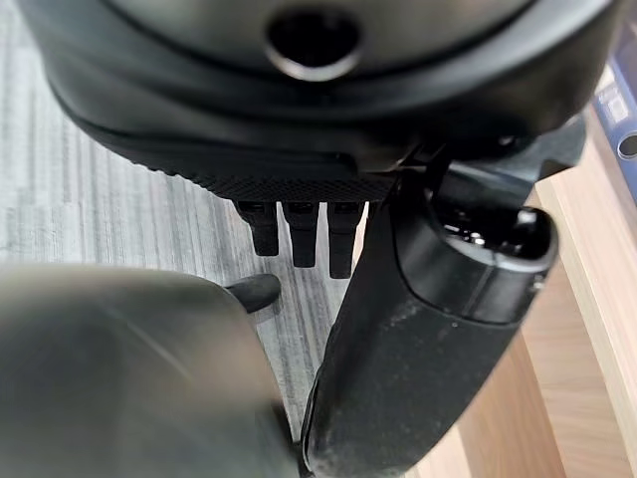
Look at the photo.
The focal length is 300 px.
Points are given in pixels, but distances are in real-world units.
Prompt: What's the length of the vector from point (590, 231) to point (50, 213)? Tell me briefly.
Response: About 81cm, straight-line.

Prompt: How far is it from point (166, 337) over to point (501, 307)? Tell me briefly.
Response: Roughly 11cm in a straight line.

Prompt: Say the depth of point (436, 380). Tell me briefly.
Response: Roughly 7cm.

